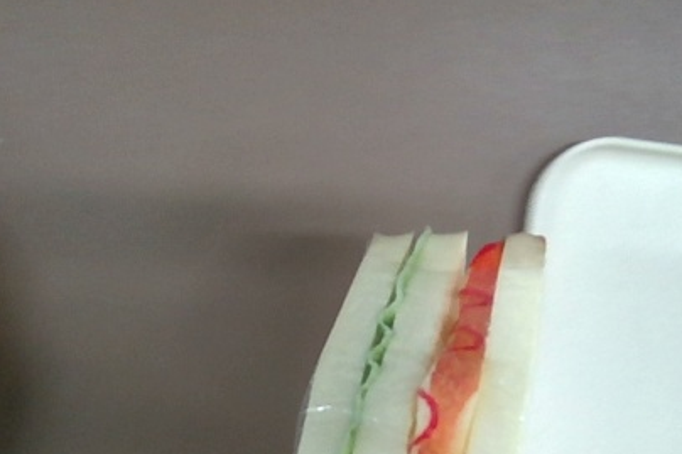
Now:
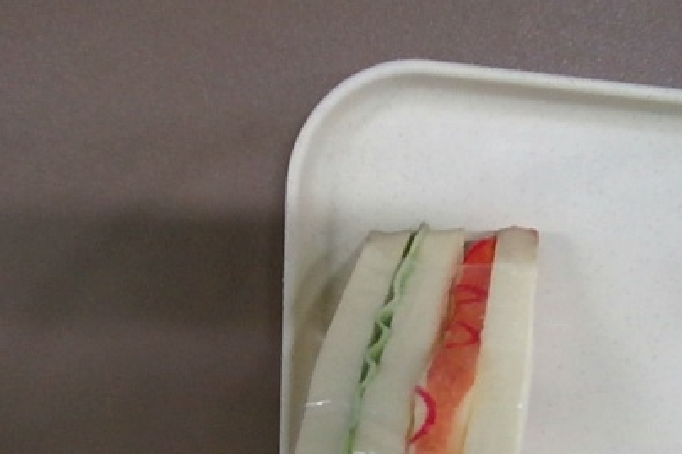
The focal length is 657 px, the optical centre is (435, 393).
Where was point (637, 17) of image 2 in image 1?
out of view
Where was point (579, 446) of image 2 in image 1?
[677, 365]
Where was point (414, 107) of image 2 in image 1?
[596, 156]
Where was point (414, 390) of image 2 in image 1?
moved
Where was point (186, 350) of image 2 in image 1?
hidden
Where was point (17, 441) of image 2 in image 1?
hidden
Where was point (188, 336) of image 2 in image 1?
hidden
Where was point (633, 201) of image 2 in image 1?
out of view
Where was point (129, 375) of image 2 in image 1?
hidden
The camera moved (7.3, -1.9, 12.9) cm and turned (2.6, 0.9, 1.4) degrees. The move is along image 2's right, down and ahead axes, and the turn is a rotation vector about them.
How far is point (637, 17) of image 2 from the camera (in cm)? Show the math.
Same point in image 1: out of view, so can't triangulate
Estimated depth: about 17.4 cm
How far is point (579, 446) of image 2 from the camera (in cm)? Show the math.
Same point in image 1: (677, 365)
Lens distortion: small
With the camera's turn undone = (677, 365) rotated by (-2.6, -0.9, -1.4) degrees = (665, 389)
Shift in x = 665 - 579 = 86 px
Pixels from centre = 665 - 435 = 230 px
Depth = (focal length * move right - pixels from centre * move ahead) / shift = (657 * 7.3 - 230 * 12.9) / 86 = (4796.1 - 2967) / 86 = 1829.1 / 86 = 21.3 cm
